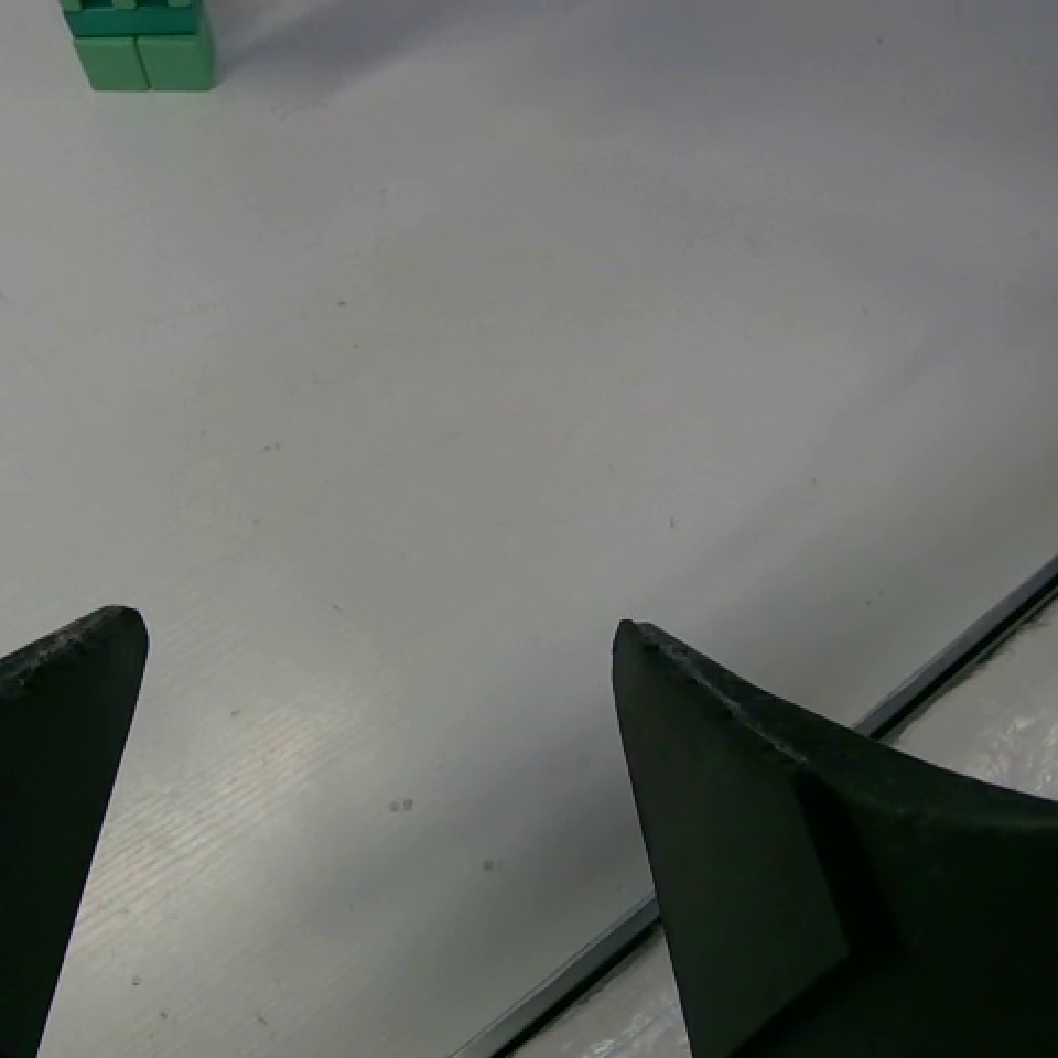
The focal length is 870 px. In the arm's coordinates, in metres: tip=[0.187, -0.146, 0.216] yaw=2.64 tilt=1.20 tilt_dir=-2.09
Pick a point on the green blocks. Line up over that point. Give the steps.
Green blocks: pixel (146, 45)
Spot straight below the gripper: (378, 738)
Error right in the picture ≈ -0.115 m
Error up in the picture ≈ 0.313 m
Picture right, in the arm's axes = (cos(yaw), sin(yaw)) = (cos(2.64), sin(2.64)) = (-0.877, 0.481)
Picture up, in the arm's axes = (-sin(yaw), cos(yaw)) = (-0.481, -0.877)
Move = error right × picture right + error up × picture up = -0.115 × (-0.877, 0.481) + 0.313 × (-0.481, -0.877) = (-0.050, -0.330) m
Target = tip + move = (0.187, -0.146) + (-0.050, -0.330) = (0.137, -0.476) m
Distance to move = √((-0.050)² + (-0.330)²) = 0.334 m
Lined up before moving (within 0.02 m)? 0.334 ≥ 0.02, so no
